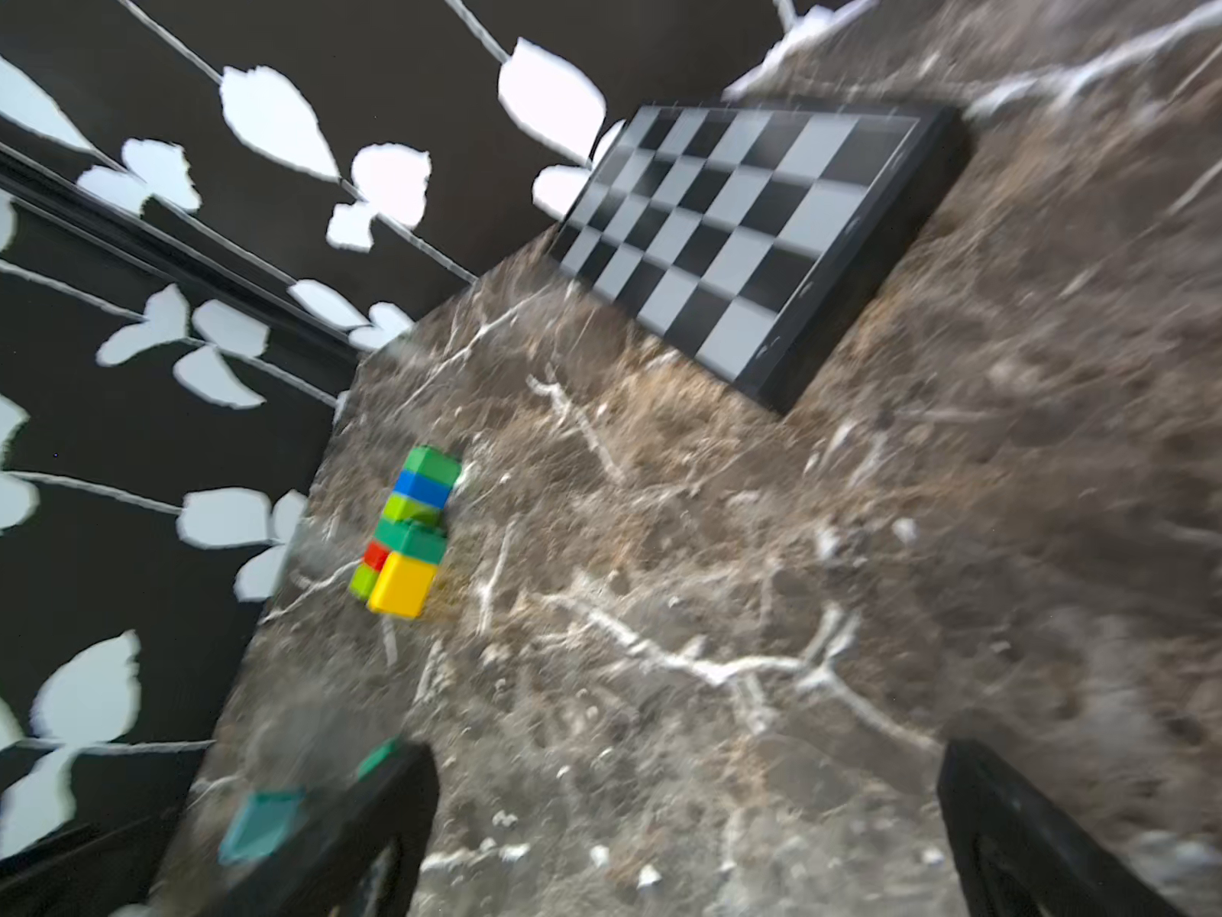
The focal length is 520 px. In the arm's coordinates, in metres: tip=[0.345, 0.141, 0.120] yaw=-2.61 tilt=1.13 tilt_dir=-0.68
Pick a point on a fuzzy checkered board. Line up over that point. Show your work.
Fuzzy checkered board: pixel (756, 231)
Where the gripper would land: (884, 786)
Offset right in the picture ≈ -0.006 m
Offset up in the picture ≈ 0.230 m
Picture right, in the arm's axes = (cos(yaw), sin(yaw)) = (cos(-2.61), sin(-2.61)) = (-0.862, -0.507)
Picture up, in the arm's axes = (-sin(yaw), cos(yaw)) = (0.507, -0.862)
Move = offset right × picture right + offset up × picture up = -0.006 × (-0.862, -0.507) + 0.230 × (0.507, -0.862) = (0.122, -0.195) m
New position = tip + move = (0.345, 0.141) + (0.122, -0.195) = (0.467, -0.054) m
Length of the move = √(0.122² + (-0.195)²) = 0.230 m
Lined up already (within 0.02 m)? 0.230 ≥ 0.02, so no
